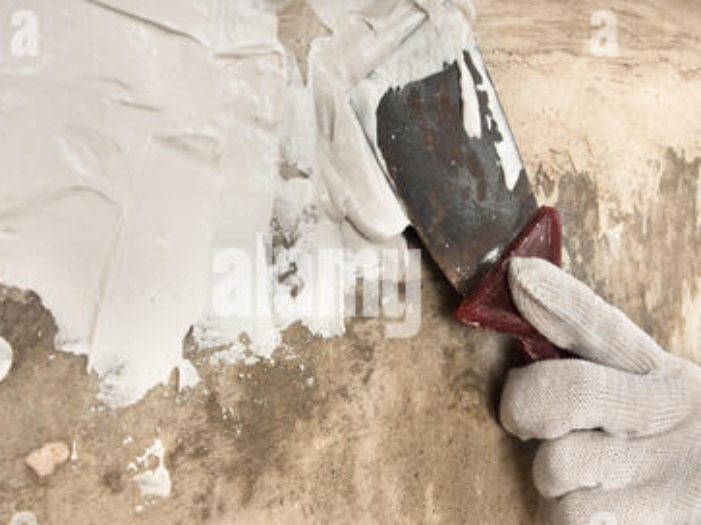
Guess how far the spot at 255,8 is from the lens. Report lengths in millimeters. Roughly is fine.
About 359 mm.
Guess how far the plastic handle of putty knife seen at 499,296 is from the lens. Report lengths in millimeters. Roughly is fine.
About 406 mm.
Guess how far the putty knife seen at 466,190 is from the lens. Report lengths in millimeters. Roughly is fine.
About 394 mm.
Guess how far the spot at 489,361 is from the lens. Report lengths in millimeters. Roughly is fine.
About 428 mm.
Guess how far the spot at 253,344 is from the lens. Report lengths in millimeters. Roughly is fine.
About 366 mm.
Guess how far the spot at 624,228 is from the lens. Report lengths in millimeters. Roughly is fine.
About 470 mm.
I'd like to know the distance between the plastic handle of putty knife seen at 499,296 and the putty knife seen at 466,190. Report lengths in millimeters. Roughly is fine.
Around 40 mm, point to point.
